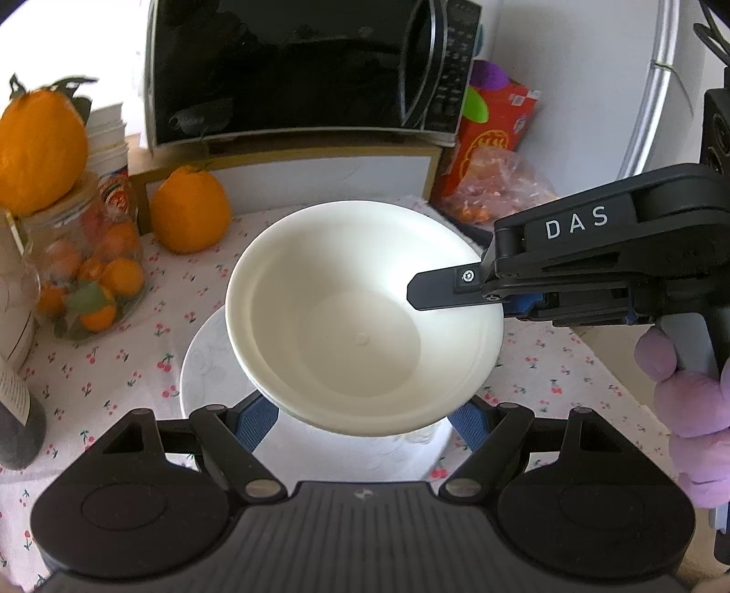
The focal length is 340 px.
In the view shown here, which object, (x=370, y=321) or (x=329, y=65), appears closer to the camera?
(x=370, y=321)

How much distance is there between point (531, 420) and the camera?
3.43 inches

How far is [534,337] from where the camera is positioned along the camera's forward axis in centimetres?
32.5

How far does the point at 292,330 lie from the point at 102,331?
0.222 m

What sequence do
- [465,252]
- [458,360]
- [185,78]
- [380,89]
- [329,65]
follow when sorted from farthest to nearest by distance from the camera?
[380,89] > [329,65] > [185,78] > [465,252] > [458,360]

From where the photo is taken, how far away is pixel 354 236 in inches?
6.58

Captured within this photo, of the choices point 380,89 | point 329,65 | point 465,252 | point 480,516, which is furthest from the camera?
point 380,89

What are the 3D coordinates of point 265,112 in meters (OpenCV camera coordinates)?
(-0.114, -0.230, 0.338)

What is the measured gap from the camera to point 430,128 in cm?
46.1

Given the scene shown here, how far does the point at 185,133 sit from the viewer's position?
0.988 ft

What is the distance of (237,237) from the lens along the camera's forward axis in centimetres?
38.6

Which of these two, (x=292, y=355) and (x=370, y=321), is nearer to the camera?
(x=292, y=355)

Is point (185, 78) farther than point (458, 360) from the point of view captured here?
Yes

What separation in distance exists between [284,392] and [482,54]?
3.368 ft

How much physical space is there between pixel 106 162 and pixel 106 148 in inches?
0.64

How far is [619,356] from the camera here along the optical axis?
82.0cm

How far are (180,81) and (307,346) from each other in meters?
0.327

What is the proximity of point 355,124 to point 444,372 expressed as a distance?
390 mm

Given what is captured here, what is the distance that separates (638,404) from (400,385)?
31.8cm

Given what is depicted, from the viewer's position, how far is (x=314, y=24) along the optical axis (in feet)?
0.945

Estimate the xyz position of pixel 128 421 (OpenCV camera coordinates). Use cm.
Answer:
(-6.8, 3.3, 7.7)

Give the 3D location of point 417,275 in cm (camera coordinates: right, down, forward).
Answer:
(2.5, -1.5, 15.4)

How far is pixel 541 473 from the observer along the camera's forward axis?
0.058 m
